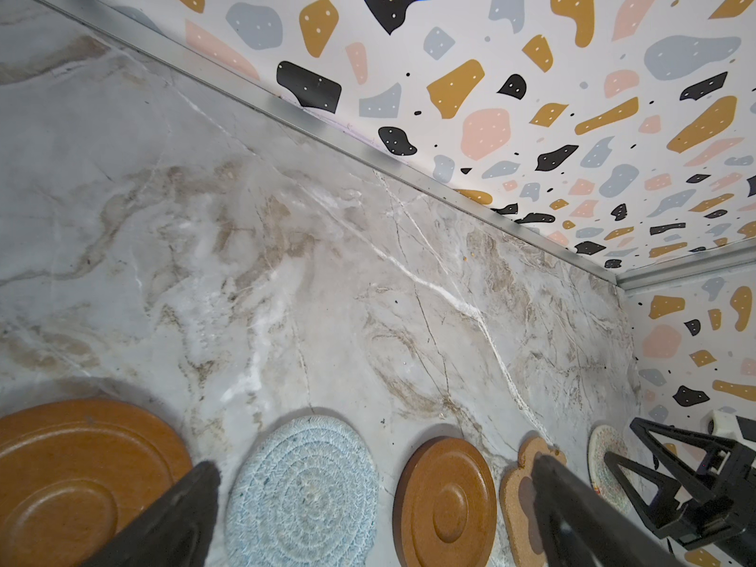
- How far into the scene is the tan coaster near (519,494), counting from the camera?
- 31.5 cm
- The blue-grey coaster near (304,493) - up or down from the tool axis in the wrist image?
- down
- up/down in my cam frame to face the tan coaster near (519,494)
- down
